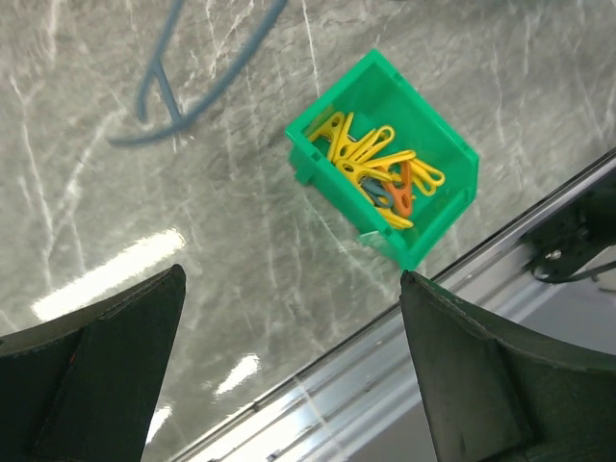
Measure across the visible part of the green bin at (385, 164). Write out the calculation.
Actual size: about 12.9 cm
Edges: (339, 210), (436, 112)
Size in pixels = sqrt((436 - 339)^2 + (210 - 112)^2) = 138 px
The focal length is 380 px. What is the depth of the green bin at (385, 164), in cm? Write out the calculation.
Distance = focal length * actual size / size in pixels = 380 * 12.9 / 138 = 35.5 cm
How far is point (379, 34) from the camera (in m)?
0.435
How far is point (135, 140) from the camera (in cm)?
36.8
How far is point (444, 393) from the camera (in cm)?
10.2
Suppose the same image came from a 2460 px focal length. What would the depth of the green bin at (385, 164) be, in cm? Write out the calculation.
Distance = focal length * actual size / size in pixels = 2460 * 12.9 / 138 = 230.0 cm
